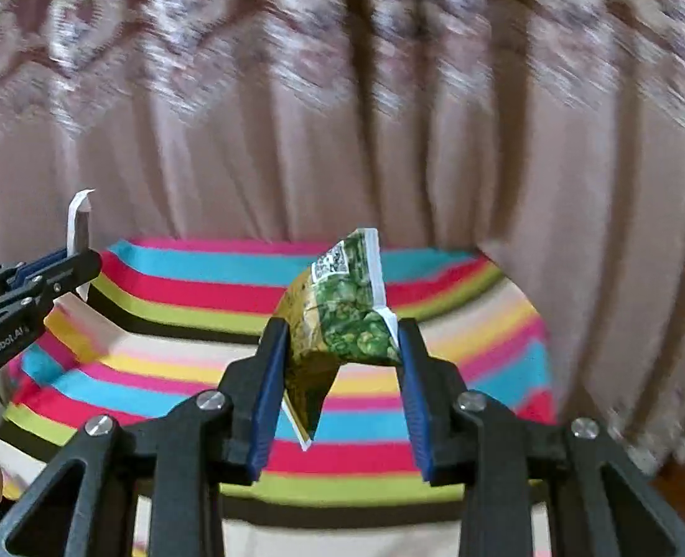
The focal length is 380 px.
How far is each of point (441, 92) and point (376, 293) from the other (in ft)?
1.827

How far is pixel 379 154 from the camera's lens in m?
0.643

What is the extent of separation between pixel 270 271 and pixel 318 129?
0.301m

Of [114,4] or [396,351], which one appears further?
[114,4]

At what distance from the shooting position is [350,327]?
0.116m

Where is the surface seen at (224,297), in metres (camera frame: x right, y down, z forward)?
(-0.244, 0.042, 0.765)

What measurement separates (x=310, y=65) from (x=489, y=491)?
653 millimetres

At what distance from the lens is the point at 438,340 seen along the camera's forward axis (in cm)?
59.4

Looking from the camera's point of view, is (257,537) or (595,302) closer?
(257,537)

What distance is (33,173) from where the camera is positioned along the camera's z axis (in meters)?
0.644

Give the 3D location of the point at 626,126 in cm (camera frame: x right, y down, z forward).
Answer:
(50.3, -24.8, 49.1)

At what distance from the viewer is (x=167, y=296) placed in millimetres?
768

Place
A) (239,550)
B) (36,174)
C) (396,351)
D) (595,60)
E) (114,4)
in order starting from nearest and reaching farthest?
(396,351), (239,550), (595,60), (114,4), (36,174)

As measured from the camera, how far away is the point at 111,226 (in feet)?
2.540

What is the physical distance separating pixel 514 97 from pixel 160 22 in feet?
2.243

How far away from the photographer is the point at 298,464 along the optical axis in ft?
1.439

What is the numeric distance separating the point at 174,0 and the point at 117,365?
0.705 meters

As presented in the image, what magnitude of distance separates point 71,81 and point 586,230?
105.9 cm

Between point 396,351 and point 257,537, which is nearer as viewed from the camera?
point 396,351

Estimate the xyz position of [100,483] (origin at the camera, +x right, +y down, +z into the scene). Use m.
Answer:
(-0.047, 0.042, 0.056)

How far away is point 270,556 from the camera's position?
12.19 inches

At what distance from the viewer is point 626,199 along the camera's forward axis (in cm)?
53.4

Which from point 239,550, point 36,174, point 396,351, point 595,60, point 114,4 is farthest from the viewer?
point 36,174
